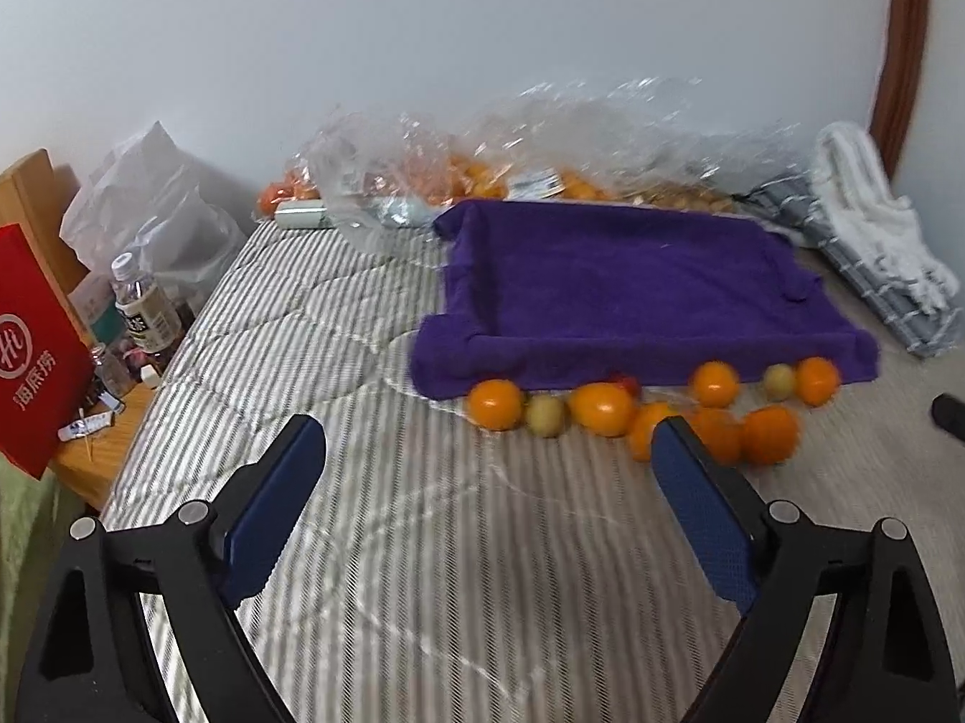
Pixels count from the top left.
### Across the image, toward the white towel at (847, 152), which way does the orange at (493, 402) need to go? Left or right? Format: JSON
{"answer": "right"}

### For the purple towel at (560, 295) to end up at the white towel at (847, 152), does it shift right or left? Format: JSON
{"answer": "right"}

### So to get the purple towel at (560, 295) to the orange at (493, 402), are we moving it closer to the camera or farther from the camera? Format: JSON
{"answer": "closer"}

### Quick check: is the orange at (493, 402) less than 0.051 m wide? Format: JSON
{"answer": true}

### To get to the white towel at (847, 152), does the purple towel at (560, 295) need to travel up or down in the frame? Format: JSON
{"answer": "up"}

